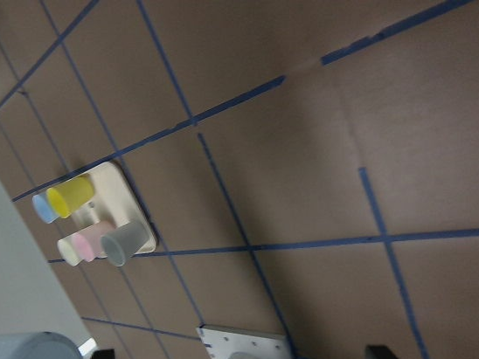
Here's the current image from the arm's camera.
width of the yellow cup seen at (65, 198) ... 6.4 cm
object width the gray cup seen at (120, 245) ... 6.5 cm
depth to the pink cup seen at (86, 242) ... 92.3 cm
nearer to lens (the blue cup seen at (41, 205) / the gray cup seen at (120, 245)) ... the gray cup
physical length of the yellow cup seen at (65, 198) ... 10.5 cm
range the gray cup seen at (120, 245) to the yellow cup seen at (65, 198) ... 18.3 cm
